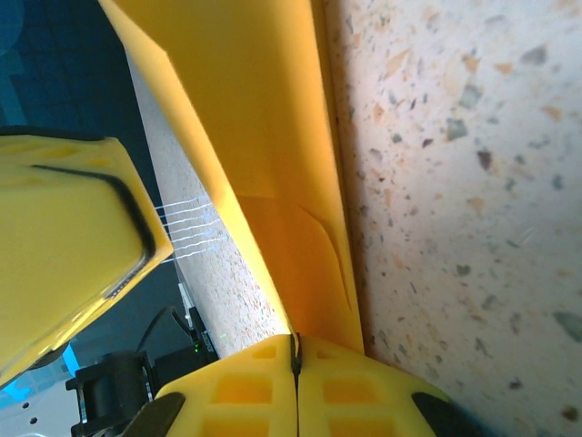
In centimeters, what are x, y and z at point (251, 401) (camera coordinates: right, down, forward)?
(-0.8, 3.5, 7.0)

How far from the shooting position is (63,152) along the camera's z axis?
78 millimetres

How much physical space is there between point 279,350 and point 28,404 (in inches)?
15.83

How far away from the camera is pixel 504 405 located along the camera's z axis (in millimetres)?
51

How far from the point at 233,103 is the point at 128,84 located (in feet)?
1.998

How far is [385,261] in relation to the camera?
6.8cm

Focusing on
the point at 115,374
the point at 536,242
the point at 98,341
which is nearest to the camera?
the point at 536,242

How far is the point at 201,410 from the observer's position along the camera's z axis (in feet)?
0.188

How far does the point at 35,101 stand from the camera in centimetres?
55.7

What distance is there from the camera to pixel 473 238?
0.159 feet

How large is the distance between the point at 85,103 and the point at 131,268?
0.636 meters

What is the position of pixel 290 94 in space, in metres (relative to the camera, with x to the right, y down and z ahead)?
(0.000, -0.026, 0.071)

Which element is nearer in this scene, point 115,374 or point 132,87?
point 115,374

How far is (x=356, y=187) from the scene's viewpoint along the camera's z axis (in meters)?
0.070

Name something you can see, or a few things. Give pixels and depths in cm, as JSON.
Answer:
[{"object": "folded paper", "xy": [264, 117], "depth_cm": 7.4}]

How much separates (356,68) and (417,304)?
4.2 centimetres

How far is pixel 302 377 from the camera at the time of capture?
0.220 feet

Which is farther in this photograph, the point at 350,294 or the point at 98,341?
the point at 98,341
